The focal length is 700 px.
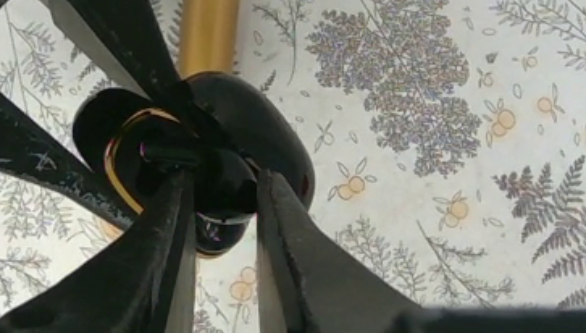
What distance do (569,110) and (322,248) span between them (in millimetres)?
359

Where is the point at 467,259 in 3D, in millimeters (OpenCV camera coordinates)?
(99, 53, 420)

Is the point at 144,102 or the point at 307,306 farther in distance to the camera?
the point at 144,102

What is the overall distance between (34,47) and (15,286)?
144 mm

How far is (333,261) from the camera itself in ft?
0.317

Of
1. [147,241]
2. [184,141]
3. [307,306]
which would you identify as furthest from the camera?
[184,141]

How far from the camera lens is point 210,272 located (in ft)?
1.360

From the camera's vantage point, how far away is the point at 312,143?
417mm

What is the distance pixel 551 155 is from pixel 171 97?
31.4cm

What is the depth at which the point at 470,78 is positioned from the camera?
0.421 meters

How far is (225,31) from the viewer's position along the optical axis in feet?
1.279

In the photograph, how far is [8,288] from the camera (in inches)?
16.14

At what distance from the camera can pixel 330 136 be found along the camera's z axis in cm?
41.7

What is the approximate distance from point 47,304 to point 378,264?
1.147 ft

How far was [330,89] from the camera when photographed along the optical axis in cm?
41.7

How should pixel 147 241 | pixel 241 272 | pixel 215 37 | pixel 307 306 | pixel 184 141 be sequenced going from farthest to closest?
pixel 241 272
pixel 215 37
pixel 184 141
pixel 147 241
pixel 307 306

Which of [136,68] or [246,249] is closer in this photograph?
[136,68]

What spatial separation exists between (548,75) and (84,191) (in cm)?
32.8

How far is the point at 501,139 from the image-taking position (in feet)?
1.382

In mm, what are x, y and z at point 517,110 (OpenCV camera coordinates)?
(131, -33, 422)

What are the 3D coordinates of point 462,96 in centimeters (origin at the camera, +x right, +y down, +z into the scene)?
(9.9, -4.2, 42.0)

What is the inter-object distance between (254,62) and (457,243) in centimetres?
15.9

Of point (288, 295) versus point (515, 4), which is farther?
point (515, 4)
